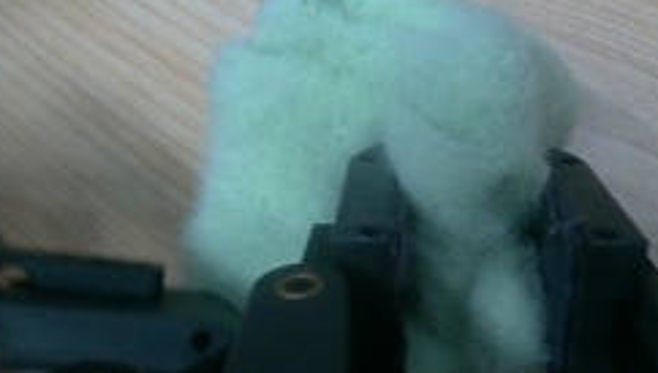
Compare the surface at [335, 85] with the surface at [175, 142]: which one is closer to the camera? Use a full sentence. Of the surface at [335, 85] and the surface at [175, 142], the lower depth value goes to the surface at [335, 85].
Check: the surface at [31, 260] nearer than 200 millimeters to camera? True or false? True.
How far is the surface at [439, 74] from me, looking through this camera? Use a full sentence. The camera depth at the surface at [439, 74] is 80 millimeters.
